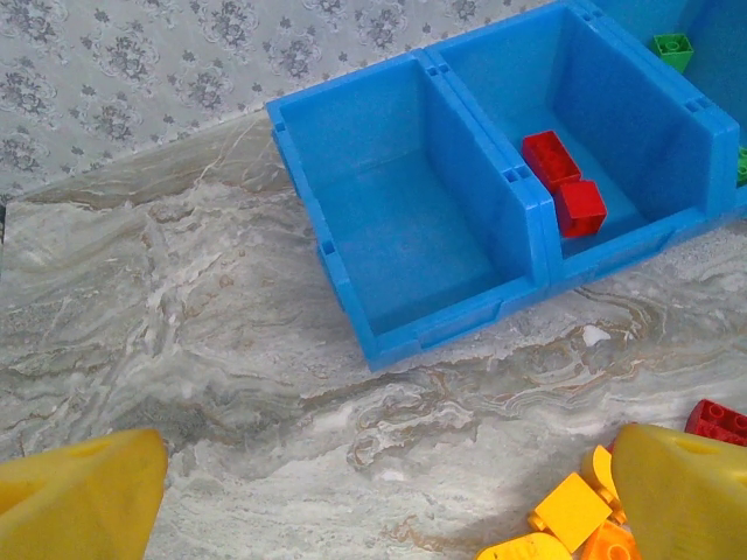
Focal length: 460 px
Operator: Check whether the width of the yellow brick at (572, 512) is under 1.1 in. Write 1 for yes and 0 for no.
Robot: 0
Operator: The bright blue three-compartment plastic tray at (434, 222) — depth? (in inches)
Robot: Maybe 17.8 in.
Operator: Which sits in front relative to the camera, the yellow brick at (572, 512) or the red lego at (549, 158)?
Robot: That's the yellow brick.
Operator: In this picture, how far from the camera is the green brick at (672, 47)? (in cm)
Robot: 48.4 cm or so.
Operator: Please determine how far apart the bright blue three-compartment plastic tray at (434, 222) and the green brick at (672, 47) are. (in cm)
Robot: Roughly 32.4 cm in a straight line.
